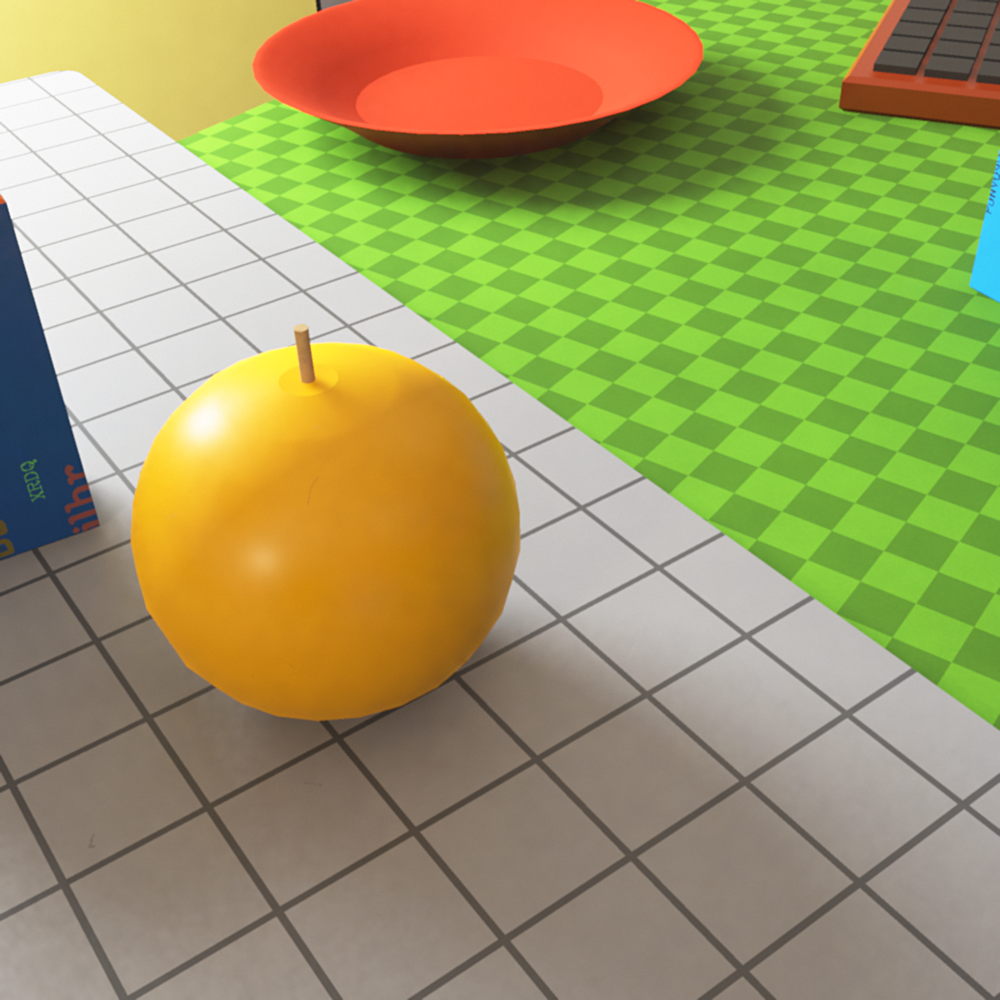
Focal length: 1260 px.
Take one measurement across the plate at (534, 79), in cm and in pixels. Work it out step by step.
Real size ≈ 15.9 cm
Opposite edges: (256, 79), (686, 79)
Size in the image = 686 - 256 = 430 px
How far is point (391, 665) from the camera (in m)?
0.21
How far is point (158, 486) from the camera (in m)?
0.21
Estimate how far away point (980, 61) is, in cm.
48.8
